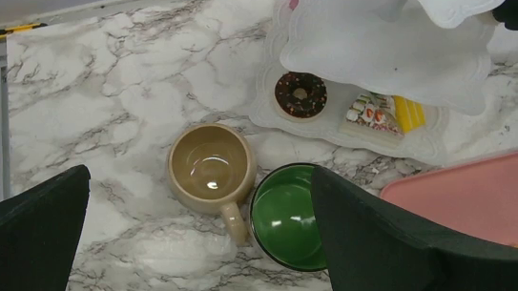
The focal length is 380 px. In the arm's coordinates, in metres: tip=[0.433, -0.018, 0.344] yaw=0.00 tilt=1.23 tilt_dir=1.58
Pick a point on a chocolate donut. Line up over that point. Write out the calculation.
Chocolate donut: at (300, 93)
Spot straight below the gripper: (216, 237)
Error right in the picture ≈ 0.109 m
Error up in the picture ≈ 0.177 m
Picture right, in the arm's axes = (cos(yaw), sin(yaw)) = (cos(0.00), sin(0.00)) = (1.000, 0.000)
Picture up, in the arm's axes = (-sin(yaw), cos(yaw)) = (0.000, 1.000)
Move = error right * picture right + error up * picture up = 0.109 * (1.000, 0.000) + 0.177 * (0.000, 1.000) = (0.109, 0.177) m
Goal = tip + move = (0.433, -0.018) + (0.109, 0.177) = (0.542, 0.159) m
Distance to move = sqrt(0.109^2 + 0.177^2) = 0.208 m
Already lined up (within 0.02 m)? 0.208 >= 0.02, so no
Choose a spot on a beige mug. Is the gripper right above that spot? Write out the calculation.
Beige mug: at (211, 158)
Spot straight below the gripper: (216, 237)
Error right in the picture ≈ -0.007 m
Error up in the picture ≈ 0.092 m
Picture right, in the arm's axes = (cos(yaw), sin(yaw)) = (cos(0.00), sin(0.00)) = (1.000, 0.000)
Picture up, in the arm's axes = (-sin(yaw), cos(yaw)) = (0.000, 1.000)
Move = error right * picture right + error up * picture up = -0.007 * (1.000, 0.000) + 0.092 * (0.000, 1.000) = (-0.007, 0.092) m
Goal = tip + move = (0.433, -0.018) + (-0.007, 0.092) = (0.426, 0.074) m
Distance to move = sqrt((-0.007)^2 + 0.092^2) = 0.092 m
Lined up (within 0.02 m)? 0.092 >= 0.02, so no
